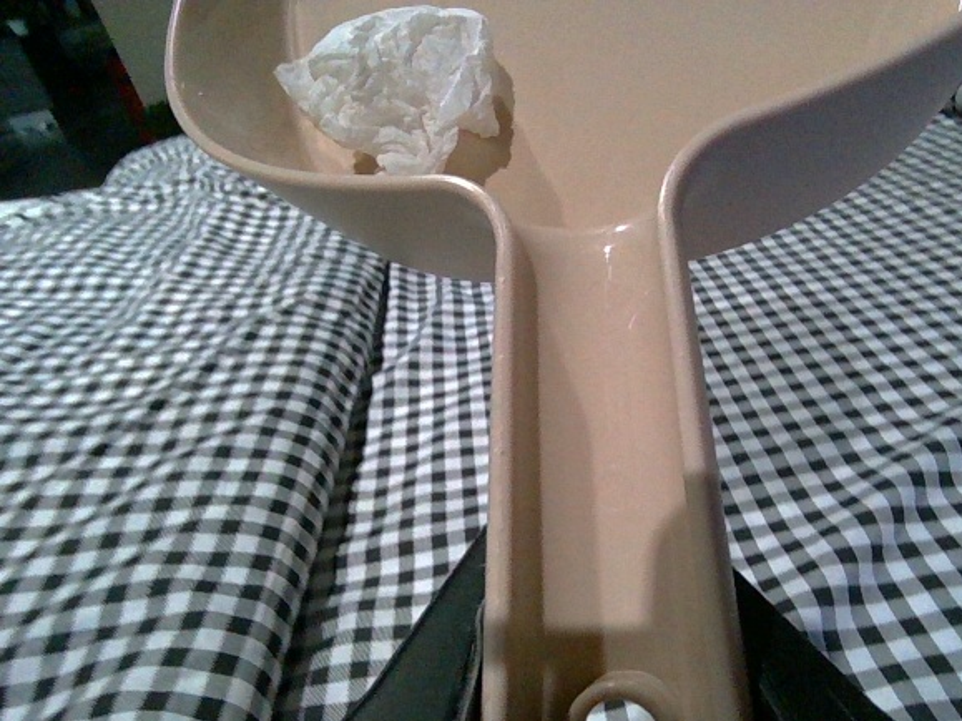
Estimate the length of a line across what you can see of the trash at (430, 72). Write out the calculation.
True span ≈ 5.3 cm
Endpoints: (329, 137), (489, 35)
Span in pixels = √((489 − 329)² + (137 − 35)²) = 190 px
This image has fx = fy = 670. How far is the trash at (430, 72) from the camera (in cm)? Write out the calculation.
Distance = focal length × true span / span in pixels = 670 × 5.3 / 190 = 18.7 cm
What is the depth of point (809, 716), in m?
0.068
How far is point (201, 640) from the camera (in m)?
0.298
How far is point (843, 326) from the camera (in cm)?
54.8
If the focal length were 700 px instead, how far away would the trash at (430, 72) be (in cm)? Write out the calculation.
Distance = focal length × true span / span in pixels = 700 × 5.3 / 190 = 19.5 cm
